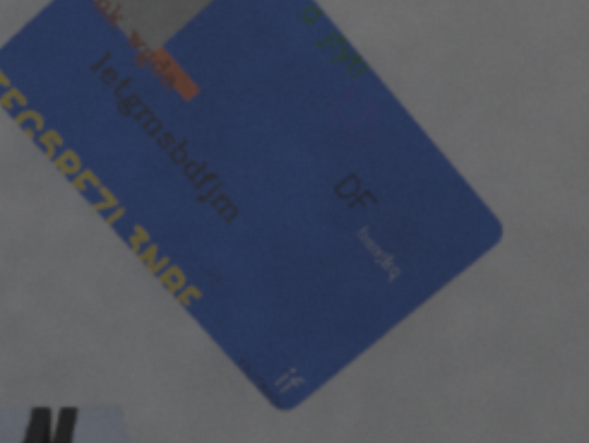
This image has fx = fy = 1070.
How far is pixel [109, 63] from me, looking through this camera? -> 18.7 cm
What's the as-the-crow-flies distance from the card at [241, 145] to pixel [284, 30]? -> 2.2 cm
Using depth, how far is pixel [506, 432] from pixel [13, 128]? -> 10.9 cm
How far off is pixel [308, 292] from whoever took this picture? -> 19.9 cm
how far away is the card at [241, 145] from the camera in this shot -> 19.2 cm
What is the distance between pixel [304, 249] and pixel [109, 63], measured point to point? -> 4.9 cm
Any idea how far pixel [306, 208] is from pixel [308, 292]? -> 1.6 cm
